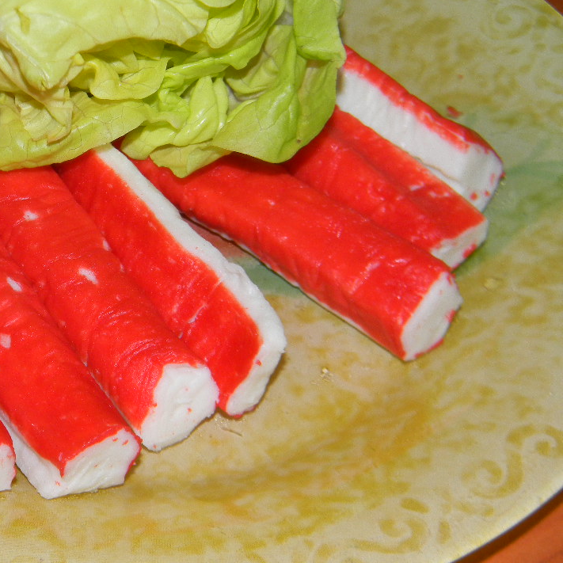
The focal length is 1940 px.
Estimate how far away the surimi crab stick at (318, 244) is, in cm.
43.0
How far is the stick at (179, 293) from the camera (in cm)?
42.2
